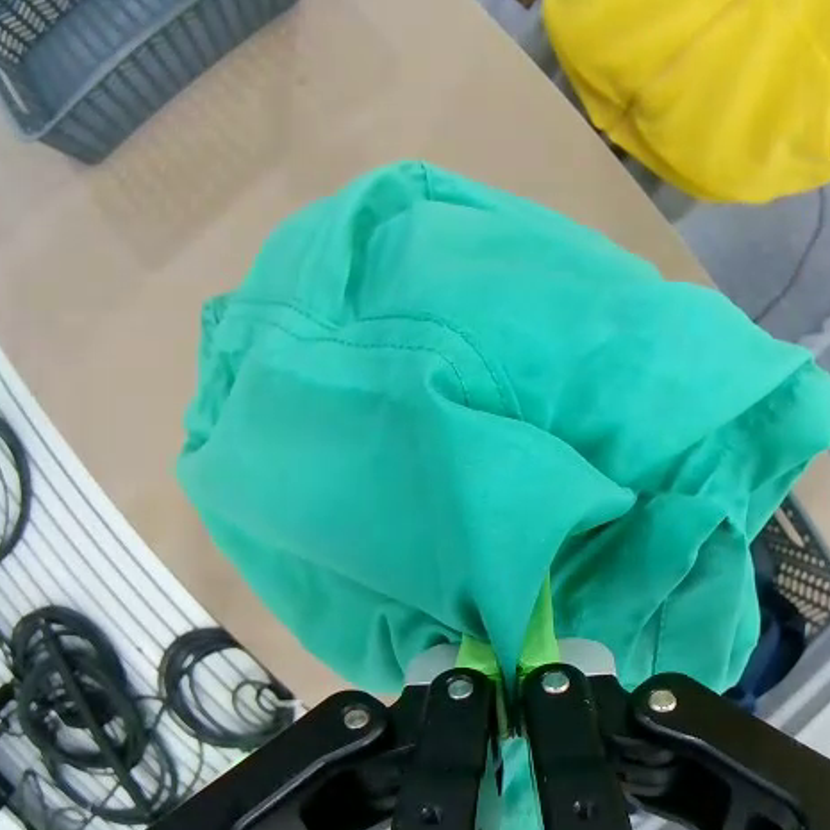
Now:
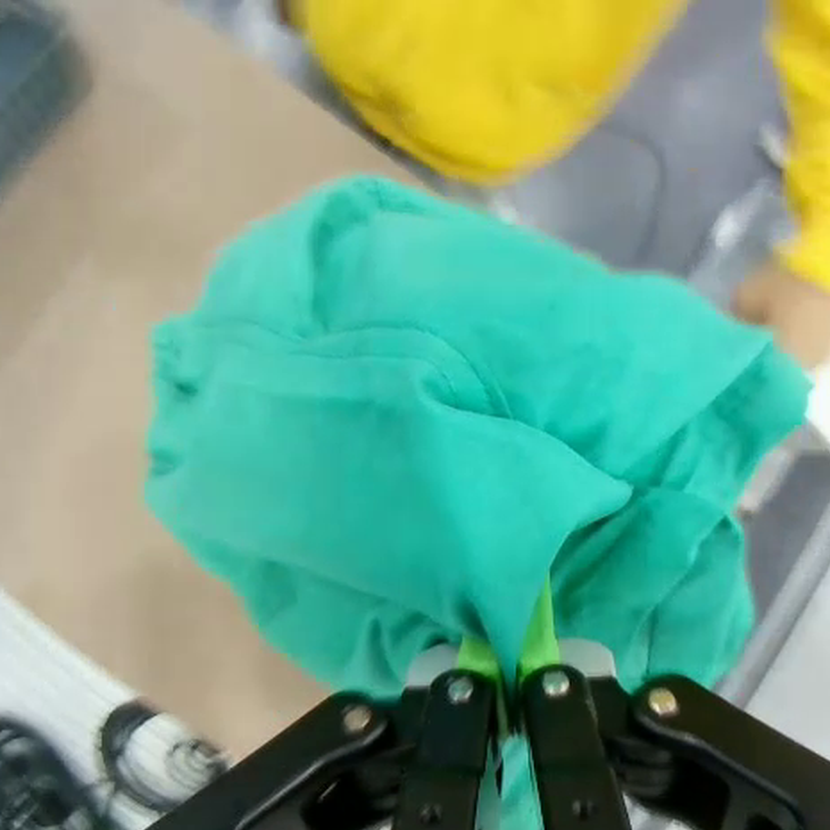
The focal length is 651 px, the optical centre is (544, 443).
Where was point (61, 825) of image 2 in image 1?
[101, 726]
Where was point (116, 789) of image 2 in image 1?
[165, 709]
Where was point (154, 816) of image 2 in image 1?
[202, 741]
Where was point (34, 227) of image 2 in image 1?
[229, 133]
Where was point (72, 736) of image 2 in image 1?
[139, 644]
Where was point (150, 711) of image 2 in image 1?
[230, 641]
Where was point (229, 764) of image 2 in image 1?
[296, 709]
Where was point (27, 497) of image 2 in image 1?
[165, 410]
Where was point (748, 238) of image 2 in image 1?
out of view
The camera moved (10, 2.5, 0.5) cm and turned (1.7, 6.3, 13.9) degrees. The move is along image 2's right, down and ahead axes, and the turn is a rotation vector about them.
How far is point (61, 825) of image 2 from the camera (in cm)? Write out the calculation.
Same point in image 1: (101, 726)
Lens distortion: too large to triangulate
Estimated depth ≈ 56.6 cm
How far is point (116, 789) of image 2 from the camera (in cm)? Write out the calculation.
Same point in image 1: (165, 709)
Lens distortion: too large to triangulate
Estimated depth ≈ 63.0 cm
